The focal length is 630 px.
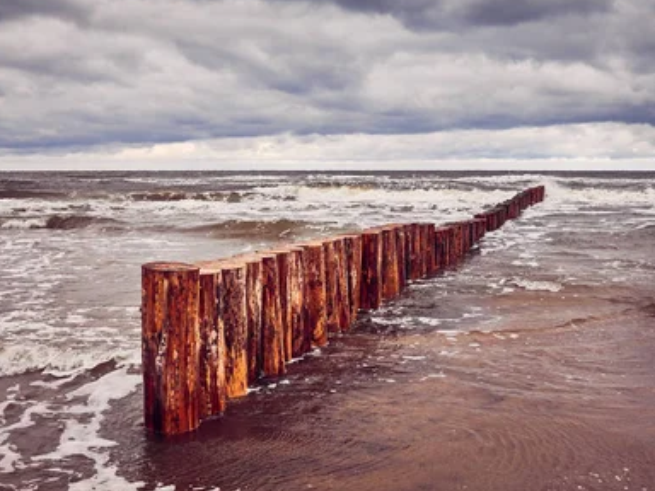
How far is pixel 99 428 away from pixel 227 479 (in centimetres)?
116

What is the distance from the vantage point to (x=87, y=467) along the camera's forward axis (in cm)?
340

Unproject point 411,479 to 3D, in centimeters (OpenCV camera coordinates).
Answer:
(43, 119, 318)

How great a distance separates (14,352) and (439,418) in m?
3.70

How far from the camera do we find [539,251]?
12.7 m

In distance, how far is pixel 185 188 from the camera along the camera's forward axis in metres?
50.2

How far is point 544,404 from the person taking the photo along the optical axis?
4140mm

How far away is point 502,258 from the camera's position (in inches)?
458

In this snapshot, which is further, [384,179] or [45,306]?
[384,179]

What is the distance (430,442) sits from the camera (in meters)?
3.60

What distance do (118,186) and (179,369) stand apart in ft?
166

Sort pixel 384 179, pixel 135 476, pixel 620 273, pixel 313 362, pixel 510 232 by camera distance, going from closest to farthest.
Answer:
1. pixel 135 476
2. pixel 313 362
3. pixel 620 273
4. pixel 510 232
5. pixel 384 179

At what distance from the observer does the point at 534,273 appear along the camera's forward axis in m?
9.75

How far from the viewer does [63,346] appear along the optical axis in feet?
18.7

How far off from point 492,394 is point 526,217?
19.0 metres

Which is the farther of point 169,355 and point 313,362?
point 313,362

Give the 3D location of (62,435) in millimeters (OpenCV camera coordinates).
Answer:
(-1635, 1172, 3844)

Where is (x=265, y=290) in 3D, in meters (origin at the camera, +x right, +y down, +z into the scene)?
(-0.47, 0.34, 4.71)

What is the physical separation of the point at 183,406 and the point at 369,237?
3.80 metres

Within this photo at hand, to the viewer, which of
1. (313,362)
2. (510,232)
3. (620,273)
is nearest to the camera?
(313,362)

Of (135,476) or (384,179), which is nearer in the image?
(135,476)

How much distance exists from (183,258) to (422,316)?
6417mm

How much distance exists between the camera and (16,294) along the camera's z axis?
26.8 ft
